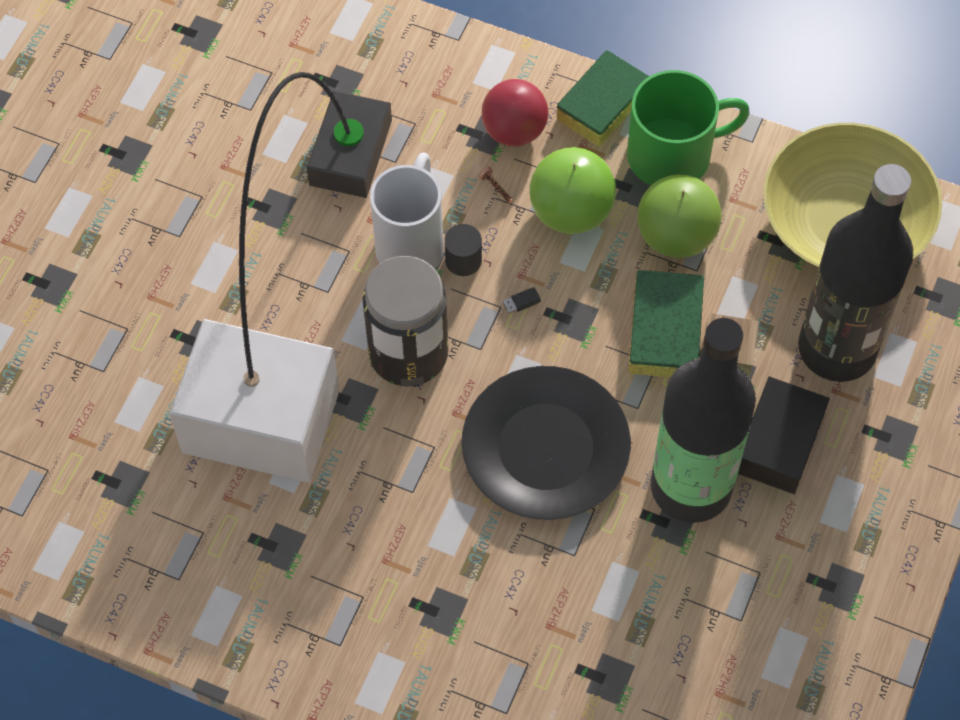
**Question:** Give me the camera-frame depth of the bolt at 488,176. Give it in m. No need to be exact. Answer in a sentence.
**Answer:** From where the picture was taken, the bolt at 488,176 is about 2.1 metres away.

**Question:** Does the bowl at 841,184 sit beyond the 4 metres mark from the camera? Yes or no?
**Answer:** No

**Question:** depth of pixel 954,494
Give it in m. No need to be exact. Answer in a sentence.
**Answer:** The range from the camera to pixel 954,494 is 1.9 metres.

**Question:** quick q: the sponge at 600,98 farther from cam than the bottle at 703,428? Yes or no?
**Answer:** Yes

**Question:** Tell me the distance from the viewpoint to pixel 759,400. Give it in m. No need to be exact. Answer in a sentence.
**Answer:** The distance from the camera to pixel 759,400 comes out to 1.9 metres.

